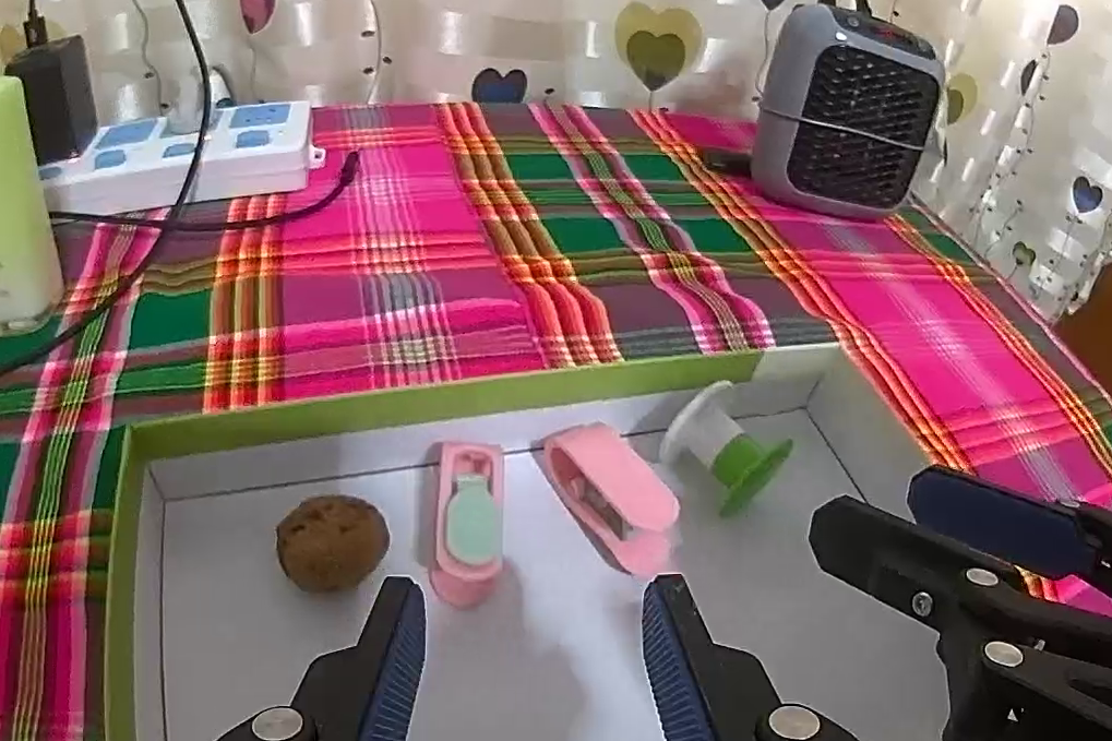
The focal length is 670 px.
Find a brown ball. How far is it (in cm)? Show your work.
Position in the image: (331, 541)
Edge pixels: (329, 493), (336, 593)
Size in pixels = sqrt((336 - 329)^2 + (593 - 493)^2) = 100 px
Actual size ≈ 2.6 cm
Distance from the camera = focal length * actual size / size in pixels = 670 * 2.6 / 100 = 17.4 cm
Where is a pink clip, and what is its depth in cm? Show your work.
Position in the image: (608, 512)
Edge pixels: (561, 431), (668, 561)
Size in pixels = sqrt((668 - 561)^2 + (561 - 431)^2) = 168 px
Actual size ≈ 5.0 cm
Distance from the camera = focal length * actual size / size in pixels = 670 * 5.0 / 168 = 19.9 cm
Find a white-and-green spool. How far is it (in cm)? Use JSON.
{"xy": [722, 452], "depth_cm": 20.1}
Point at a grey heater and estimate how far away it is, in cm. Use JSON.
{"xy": [848, 114], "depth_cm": 33.3}
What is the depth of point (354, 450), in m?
0.20
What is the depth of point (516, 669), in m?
0.17
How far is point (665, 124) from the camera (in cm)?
45.2
